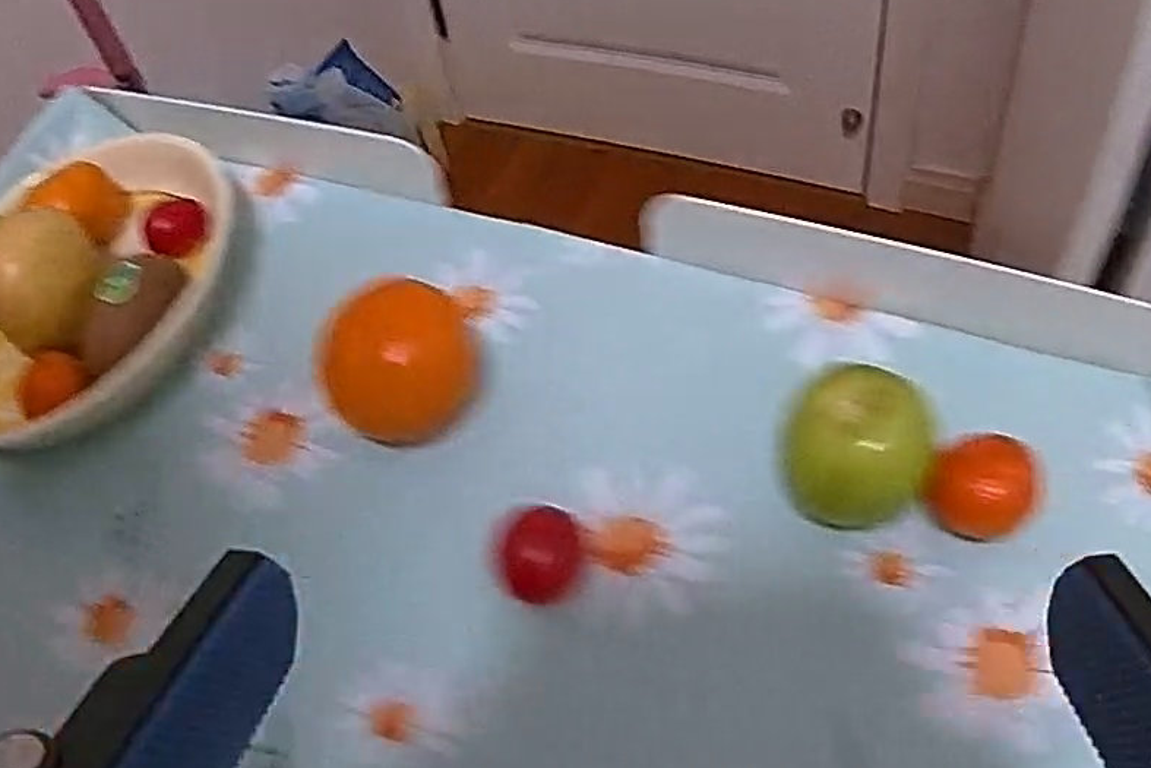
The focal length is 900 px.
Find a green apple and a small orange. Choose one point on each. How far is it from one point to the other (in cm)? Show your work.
Green apple: at (862, 432), depth ≈ 27.2 cm
Small orange: at (983, 477), depth ≈ 27.7 cm
Offset across the image ≈ 4.6 cm
Depth offset = 27.7 - 27.2 = 0.5 cm
Distance = √(offset across the image² + depth offset²) = √(4.6² + 0.5²) = 4.6 cm
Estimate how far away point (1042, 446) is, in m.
0.312
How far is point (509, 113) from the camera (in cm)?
160.9
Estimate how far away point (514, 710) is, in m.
0.265
